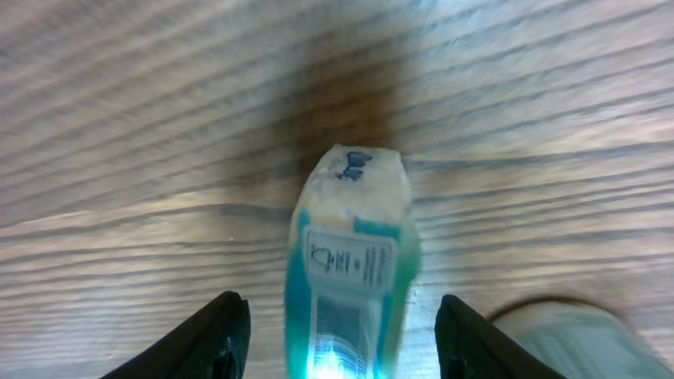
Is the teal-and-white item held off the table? No, it is lying on the table.
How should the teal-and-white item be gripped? Gently, by its long sides.
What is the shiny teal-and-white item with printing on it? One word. Packet
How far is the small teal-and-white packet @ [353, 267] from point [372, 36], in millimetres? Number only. 68
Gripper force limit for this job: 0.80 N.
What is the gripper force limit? 0.80 N
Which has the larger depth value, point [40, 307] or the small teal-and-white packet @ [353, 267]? point [40, 307]
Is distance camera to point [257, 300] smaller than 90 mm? No.
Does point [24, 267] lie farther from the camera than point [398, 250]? Yes.
